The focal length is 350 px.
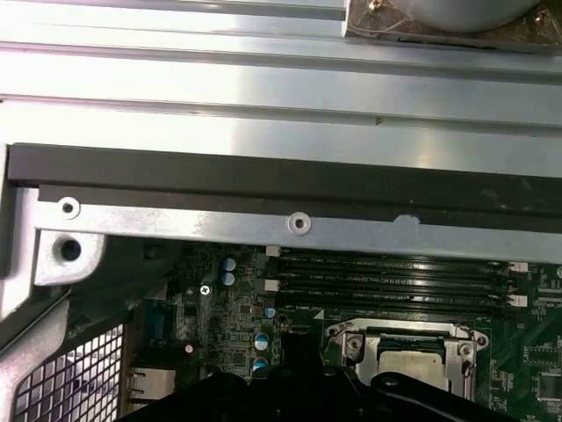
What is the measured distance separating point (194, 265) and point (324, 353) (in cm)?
9.9

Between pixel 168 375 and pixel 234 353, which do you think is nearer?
pixel 168 375

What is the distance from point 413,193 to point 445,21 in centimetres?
23.1

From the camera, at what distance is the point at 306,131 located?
0.26m

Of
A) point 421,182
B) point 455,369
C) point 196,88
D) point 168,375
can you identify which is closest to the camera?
point 421,182

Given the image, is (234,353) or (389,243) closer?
(389,243)

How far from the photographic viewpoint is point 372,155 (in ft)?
0.83

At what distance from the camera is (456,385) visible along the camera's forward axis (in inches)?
8.27

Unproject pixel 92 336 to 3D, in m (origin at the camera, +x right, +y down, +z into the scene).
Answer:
(-0.081, 0.053, 0.151)

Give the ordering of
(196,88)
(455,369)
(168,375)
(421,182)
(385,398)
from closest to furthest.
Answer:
(421,182)
(385,398)
(168,375)
(455,369)
(196,88)

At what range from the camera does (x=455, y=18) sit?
0.24m

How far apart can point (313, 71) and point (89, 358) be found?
0.741ft

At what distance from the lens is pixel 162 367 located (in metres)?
0.19

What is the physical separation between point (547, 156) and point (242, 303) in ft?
0.80

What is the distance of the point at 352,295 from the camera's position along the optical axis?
0.22m

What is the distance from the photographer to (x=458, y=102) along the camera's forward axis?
0.26 m

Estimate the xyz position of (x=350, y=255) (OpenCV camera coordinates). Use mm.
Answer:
(45, 26, 220)

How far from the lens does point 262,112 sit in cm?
25.5

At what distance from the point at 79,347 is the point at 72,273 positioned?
0.09 meters

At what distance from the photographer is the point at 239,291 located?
0.22m

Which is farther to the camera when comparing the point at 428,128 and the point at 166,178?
the point at 428,128

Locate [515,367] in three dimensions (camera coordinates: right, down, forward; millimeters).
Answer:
(150, 97, 218)

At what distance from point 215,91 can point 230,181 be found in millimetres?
202
